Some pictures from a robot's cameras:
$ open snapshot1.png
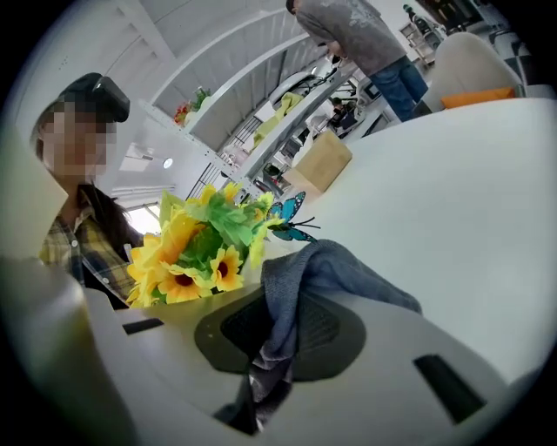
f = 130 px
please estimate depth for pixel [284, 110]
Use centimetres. 65.2 centimeters
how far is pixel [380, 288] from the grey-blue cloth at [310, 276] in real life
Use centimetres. 5.7 centimeters
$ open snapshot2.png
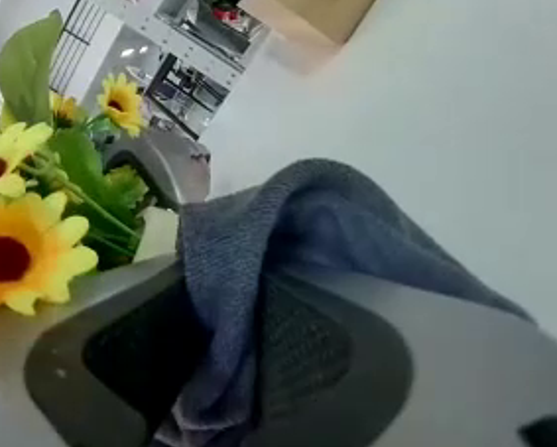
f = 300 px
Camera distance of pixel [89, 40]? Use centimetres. 508.9 centimeters
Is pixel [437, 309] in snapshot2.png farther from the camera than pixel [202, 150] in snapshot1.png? No
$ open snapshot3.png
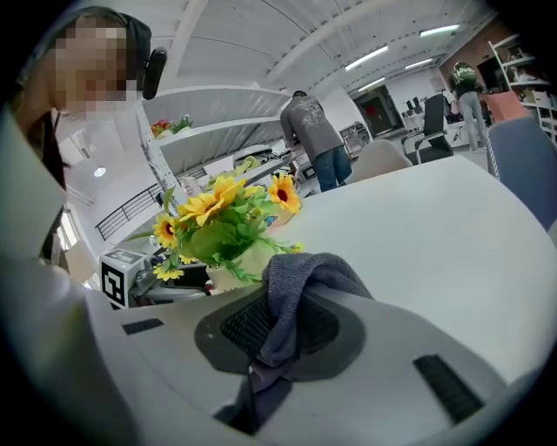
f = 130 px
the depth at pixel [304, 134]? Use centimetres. 103.4 centimeters
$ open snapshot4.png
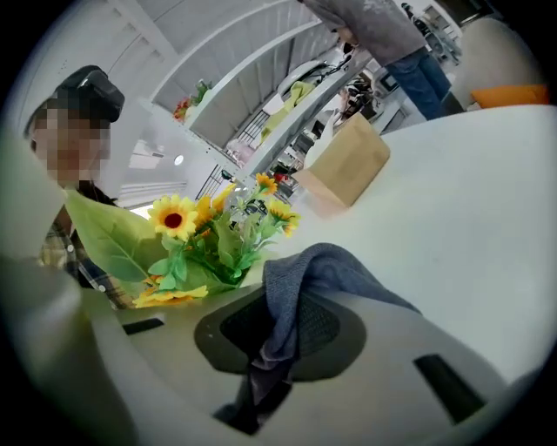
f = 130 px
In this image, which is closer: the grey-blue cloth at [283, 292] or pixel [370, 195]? The grey-blue cloth at [283, 292]
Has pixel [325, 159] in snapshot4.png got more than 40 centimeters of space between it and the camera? No
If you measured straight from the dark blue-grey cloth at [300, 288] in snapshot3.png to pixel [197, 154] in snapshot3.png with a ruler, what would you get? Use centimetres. 133.1 centimeters
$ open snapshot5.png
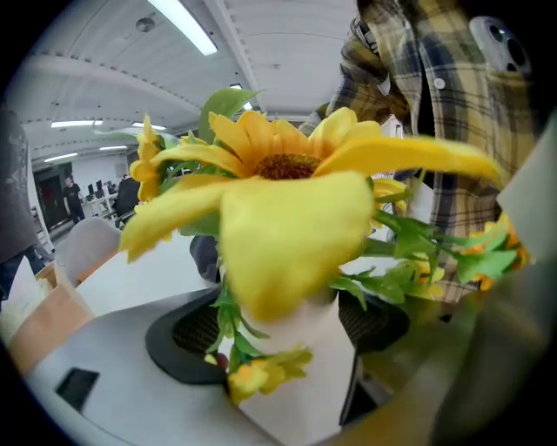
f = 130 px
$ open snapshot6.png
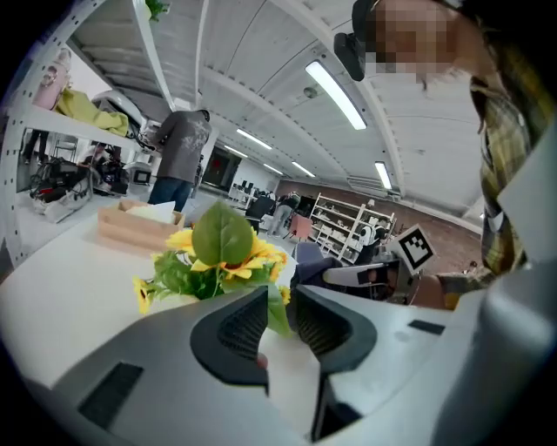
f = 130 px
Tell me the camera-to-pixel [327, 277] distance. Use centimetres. 20.9 centimeters
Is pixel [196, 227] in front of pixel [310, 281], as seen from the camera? Yes
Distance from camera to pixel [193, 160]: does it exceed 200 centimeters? No
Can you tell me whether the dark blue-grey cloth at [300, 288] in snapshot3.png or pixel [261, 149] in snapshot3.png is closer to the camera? The dark blue-grey cloth at [300, 288] in snapshot3.png
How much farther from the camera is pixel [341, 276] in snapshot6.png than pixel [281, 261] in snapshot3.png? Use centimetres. 10.1 centimeters
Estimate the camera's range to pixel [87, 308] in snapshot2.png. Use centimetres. 7.2 centimeters
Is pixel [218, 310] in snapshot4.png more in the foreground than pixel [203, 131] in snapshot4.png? Yes
